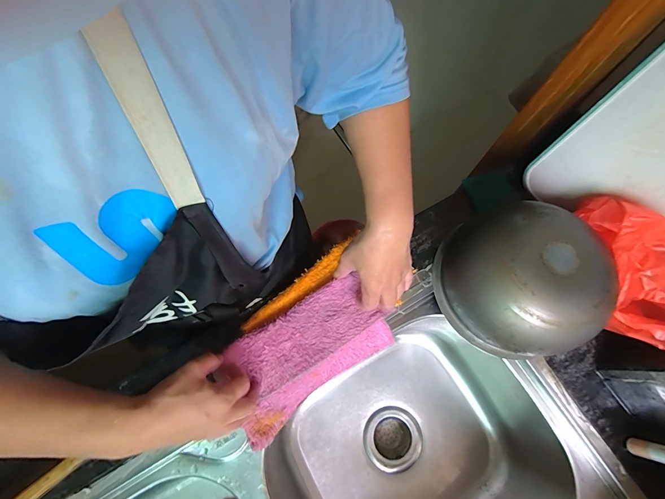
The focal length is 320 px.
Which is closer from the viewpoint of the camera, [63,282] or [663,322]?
[63,282]

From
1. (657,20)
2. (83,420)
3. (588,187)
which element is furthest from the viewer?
(588,187)

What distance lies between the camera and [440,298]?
49.9 cm

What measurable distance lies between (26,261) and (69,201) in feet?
0.145

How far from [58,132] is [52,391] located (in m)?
0.253

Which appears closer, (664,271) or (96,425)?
(96,425)

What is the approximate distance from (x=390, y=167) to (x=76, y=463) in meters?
0.505

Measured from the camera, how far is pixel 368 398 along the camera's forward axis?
625 mm

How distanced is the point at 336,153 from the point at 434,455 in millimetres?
1055

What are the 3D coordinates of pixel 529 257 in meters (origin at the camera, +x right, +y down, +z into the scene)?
(0.244, 0.010, 0.395)

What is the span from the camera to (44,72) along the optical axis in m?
0.144

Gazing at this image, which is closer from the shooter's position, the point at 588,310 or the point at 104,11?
the point at 104,11

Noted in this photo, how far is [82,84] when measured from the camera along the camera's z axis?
15.2 cm

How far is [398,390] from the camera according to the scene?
63.4 centimetres

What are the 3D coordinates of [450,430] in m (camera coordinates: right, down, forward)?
(0.228, 0.348, 0.612)

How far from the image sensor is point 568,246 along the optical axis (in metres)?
0.392

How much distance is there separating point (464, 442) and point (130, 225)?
667mm

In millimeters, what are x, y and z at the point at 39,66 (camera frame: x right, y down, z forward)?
(-130, -81, 142)

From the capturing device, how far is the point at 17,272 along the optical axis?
0.182m

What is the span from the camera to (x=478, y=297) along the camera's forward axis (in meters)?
0.418

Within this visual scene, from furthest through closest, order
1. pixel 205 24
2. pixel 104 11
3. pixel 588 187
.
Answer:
pixel 588 187 > pixel 205 24 > pixel 104 11

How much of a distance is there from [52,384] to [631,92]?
749 millimetres

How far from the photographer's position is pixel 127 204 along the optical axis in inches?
7.74
